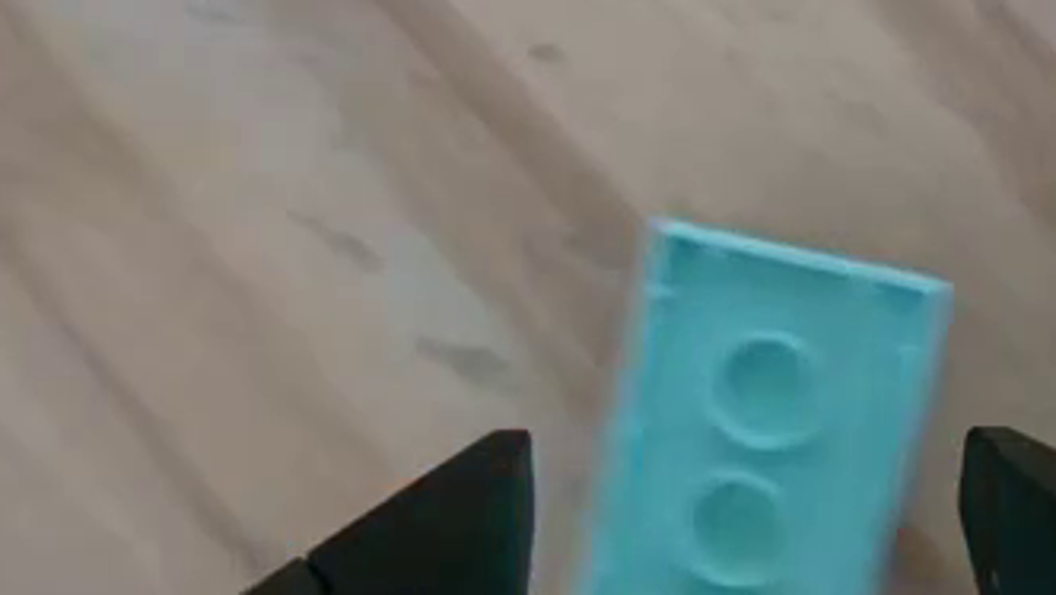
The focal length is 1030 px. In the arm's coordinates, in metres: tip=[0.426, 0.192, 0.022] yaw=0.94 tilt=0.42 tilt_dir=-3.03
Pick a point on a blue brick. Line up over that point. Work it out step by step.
Blue brick: at (745, 529)
Spot straight below the gripper: (764, 446)
Error right in the picture: about -0.002 m
Error up in the picture: about -0.010 m
Picture right, in the arm's axes = (cos(yaw), sin(yaw)) = (cos(0.94), sin(0.94)) = (0.590, 0.808)
Picture up, in the arm's axes = (-sin(yaw), cos(yaw)) = (-0.808, 0.590)
Move = error right * picture right + error up * picture up = -0.002 * (0.590, 0.808) + (-0.010) * (-0.808, 0.590) = (0.007, -0.008) m
Goal = tip + move = (0.426, 0.192) + (0.007, -0.008) = (0.433, 0.184) m
Length of the move = sqrt(0.007^2 + (-0.008)^2) = 0.011 m
Already lined up (within 0.02 m)? 0.011 < 0.02, so yes
